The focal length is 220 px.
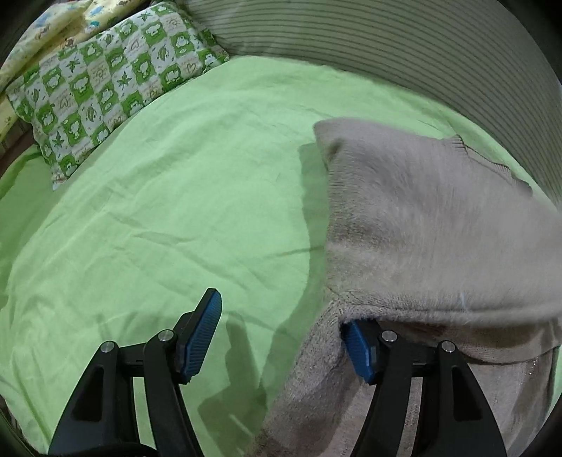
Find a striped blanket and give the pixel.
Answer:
(386,46)

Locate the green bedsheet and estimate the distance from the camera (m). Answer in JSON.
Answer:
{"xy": [175, 196], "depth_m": 0.181}

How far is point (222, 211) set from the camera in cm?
17.6

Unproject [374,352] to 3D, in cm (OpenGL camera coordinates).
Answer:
(3.6, -4.4, -6.7)

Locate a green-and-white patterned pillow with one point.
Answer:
(105,84)

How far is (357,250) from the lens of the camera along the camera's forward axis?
0.120 meters

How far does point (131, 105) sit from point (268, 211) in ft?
0.917

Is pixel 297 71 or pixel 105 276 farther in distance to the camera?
pixel 297 71

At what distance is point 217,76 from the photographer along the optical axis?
0.821ft

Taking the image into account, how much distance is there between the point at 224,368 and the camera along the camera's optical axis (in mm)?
128

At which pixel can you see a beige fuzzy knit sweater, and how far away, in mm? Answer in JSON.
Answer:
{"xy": [432, 225], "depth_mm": 127}

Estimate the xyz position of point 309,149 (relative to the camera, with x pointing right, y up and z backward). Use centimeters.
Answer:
(2.9, 8.3, -19.9)

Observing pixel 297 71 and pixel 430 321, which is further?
pixel 297 71

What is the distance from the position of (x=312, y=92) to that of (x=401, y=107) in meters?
0.124

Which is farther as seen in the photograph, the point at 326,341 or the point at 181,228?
the point at 181,228

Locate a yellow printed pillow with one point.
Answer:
(52, 25)

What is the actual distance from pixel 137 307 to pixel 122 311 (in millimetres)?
18

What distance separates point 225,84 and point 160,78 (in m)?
0.114

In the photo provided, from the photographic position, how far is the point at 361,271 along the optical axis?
11.1 cm

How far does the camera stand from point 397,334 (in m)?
0.072

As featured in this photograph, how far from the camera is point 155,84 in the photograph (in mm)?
229

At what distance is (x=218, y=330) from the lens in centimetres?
14.0
